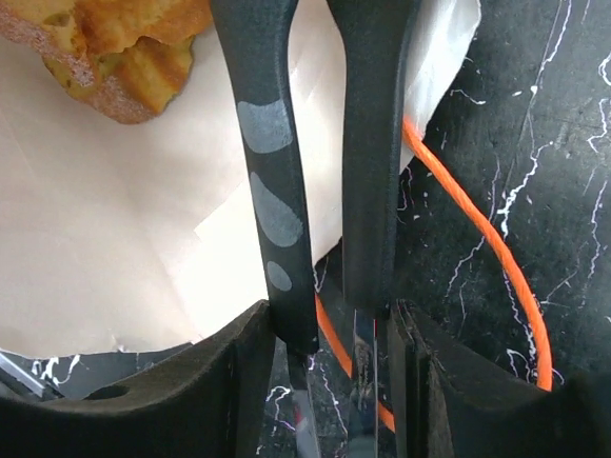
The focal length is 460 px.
**If the paper bag located at [84, 250] were pushed directly away from the centre of the photo, which way would it move in the image, right or left?
Options: left | right**
left

**Is there more horizontal room between the paper bag located at [84, 250] and the left edge of the photo than between it and the right edge?
Options: yes | no**
no

